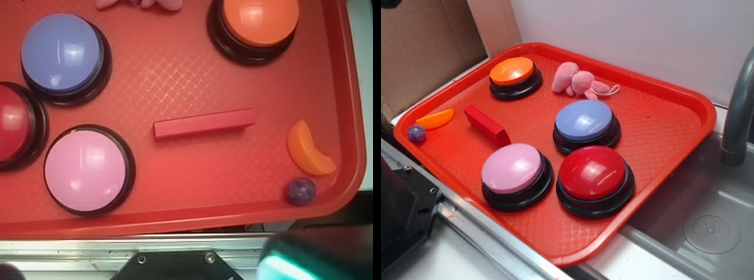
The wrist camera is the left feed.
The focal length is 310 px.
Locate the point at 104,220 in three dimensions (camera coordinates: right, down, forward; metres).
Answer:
(-0.076, 0.075, 0.278)

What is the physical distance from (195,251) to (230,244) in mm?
41

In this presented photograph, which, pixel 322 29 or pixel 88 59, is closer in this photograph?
pixel 88 59

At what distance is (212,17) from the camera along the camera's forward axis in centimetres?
30.7

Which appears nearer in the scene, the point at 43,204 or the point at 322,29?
the point at 43,204

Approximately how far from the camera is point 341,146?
0.326 m

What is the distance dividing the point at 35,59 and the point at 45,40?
0.019 m

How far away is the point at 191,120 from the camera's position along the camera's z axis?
0.913 ft

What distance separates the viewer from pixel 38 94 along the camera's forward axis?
0.283 meters

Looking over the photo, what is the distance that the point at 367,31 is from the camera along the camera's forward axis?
14.11 inches

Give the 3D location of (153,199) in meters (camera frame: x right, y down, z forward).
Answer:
(-0.031, 0.057, 0.292)

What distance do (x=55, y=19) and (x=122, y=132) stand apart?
116mm

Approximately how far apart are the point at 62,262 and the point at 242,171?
19.2 centimetres

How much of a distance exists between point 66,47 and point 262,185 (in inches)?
8.81

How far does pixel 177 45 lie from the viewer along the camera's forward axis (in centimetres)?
31.5

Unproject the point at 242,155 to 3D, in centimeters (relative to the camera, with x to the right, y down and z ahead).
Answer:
(5.5, 1.5, 31.0)

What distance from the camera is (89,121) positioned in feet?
0.961

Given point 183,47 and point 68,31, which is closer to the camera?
point 68,31

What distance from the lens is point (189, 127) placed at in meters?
0.277

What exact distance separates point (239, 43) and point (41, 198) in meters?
0.236

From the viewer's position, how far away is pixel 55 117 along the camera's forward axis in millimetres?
289
